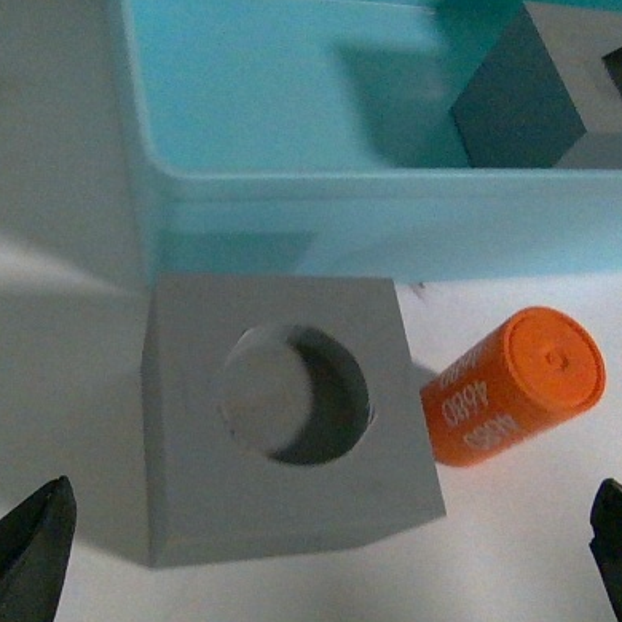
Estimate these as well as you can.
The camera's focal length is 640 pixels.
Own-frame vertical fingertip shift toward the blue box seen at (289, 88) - Up
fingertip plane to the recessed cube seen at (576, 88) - 26.6 centimeters
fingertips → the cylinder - 16.5 centimeters
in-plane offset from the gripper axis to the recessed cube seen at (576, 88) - Right 15.1 centimeters, up 2.5 centimeters
